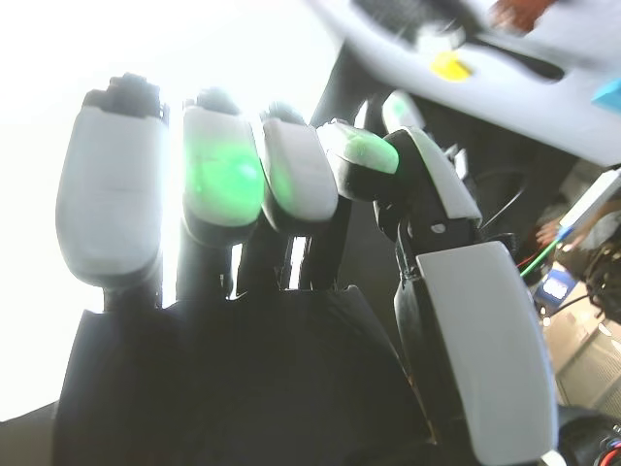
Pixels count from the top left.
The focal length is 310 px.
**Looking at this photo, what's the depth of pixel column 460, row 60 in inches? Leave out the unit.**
20.2

